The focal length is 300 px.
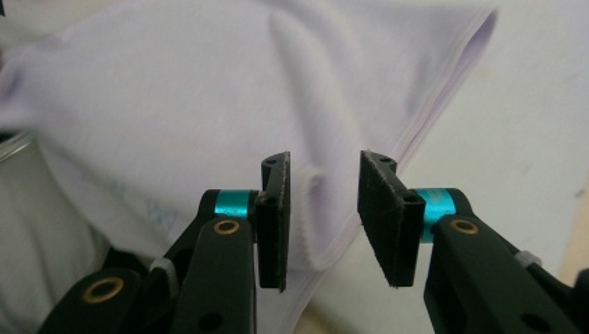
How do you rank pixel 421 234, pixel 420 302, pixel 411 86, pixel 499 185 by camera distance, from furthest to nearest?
pixel 411 86 → pixel 499 185 → pixel 420 302 → pixel 421 234

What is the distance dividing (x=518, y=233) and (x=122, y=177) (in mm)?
207

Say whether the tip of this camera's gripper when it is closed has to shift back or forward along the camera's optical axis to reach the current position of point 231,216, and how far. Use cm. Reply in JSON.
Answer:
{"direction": "back", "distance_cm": 3.8}

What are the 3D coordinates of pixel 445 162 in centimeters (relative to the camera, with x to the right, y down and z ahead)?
(8.6, -0.3, 17.1)

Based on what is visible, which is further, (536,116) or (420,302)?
(536,116)

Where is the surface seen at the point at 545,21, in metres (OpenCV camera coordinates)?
(0.205, -0.118, 0.245)

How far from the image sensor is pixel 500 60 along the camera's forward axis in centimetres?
22.1

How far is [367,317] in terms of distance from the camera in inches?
5.00

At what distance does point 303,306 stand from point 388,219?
2.57 inches

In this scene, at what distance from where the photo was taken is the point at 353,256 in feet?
0.440

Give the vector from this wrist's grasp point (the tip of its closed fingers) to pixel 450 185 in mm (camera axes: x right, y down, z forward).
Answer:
(75, 4, 49)

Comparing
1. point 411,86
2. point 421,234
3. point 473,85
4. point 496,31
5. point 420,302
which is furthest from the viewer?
point 496,31

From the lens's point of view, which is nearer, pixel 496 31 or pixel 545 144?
pixel 545 144

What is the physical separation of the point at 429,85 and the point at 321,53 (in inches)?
2.93

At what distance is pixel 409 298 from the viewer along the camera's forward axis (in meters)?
0.129

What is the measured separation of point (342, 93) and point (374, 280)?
0.359 ft

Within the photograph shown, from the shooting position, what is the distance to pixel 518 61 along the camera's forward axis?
0.714 ft

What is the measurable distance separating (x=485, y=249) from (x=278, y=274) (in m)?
0.048

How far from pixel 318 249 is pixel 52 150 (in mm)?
189

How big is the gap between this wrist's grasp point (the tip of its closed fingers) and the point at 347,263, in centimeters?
4.4

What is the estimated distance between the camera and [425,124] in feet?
0.596

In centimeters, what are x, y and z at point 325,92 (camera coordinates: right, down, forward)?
(2.0, -4.6, 18.8)

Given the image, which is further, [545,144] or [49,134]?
[49,134]

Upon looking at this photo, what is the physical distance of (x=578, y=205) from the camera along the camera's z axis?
0.148 m

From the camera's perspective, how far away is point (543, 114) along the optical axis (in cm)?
18.5

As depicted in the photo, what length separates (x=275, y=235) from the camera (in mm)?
73

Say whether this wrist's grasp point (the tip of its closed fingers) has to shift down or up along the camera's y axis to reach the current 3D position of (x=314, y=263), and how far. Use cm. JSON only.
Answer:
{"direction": "down", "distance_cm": 3.2}
